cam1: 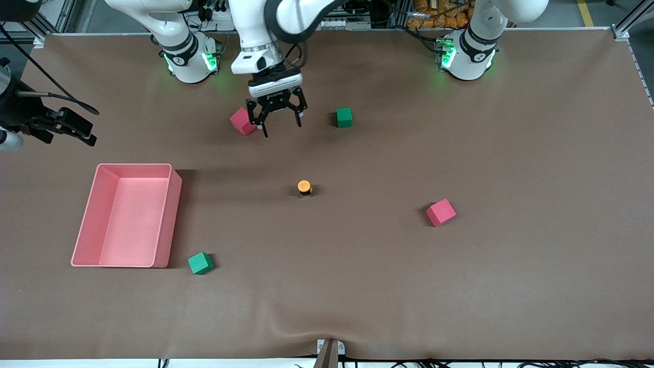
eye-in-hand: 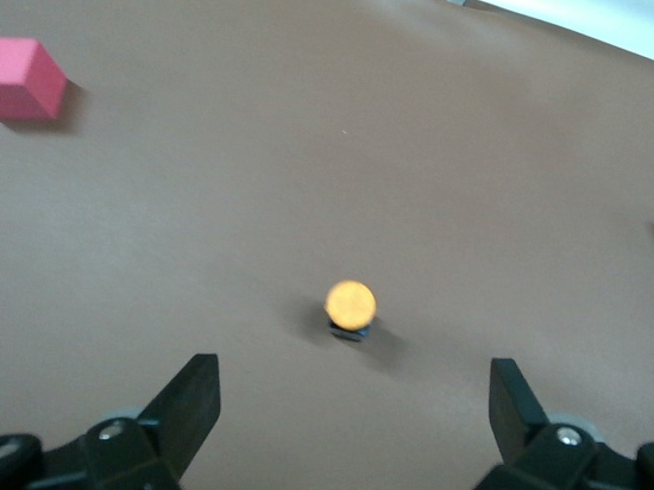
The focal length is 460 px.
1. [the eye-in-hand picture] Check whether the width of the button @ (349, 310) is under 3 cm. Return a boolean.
False
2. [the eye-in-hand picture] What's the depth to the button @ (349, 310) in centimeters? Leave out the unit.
36.5
